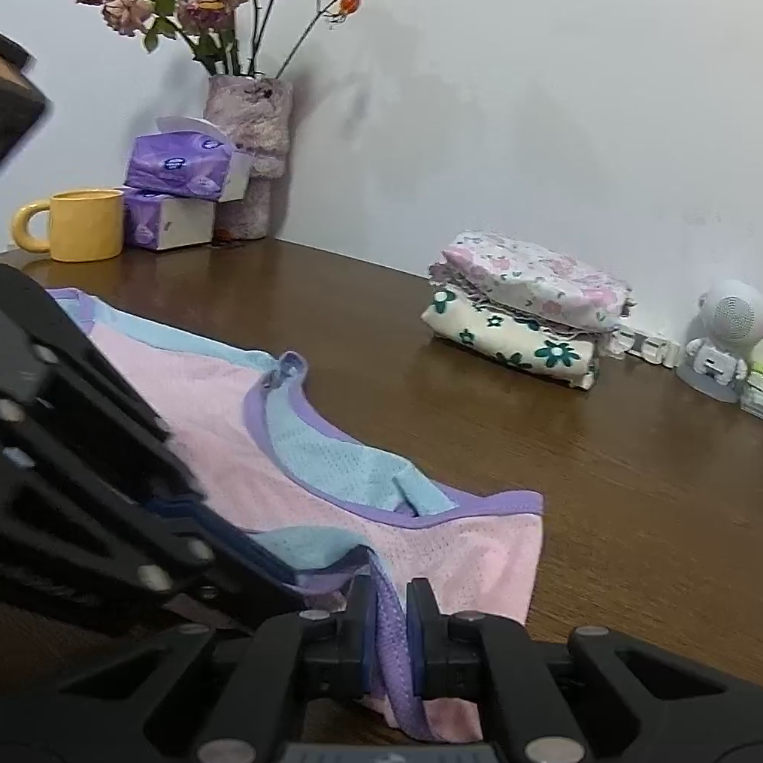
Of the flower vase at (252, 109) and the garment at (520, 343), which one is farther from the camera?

flower vase

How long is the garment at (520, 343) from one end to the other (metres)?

0.155

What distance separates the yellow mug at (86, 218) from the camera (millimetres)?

526

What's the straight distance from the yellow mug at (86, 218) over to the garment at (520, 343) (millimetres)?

492

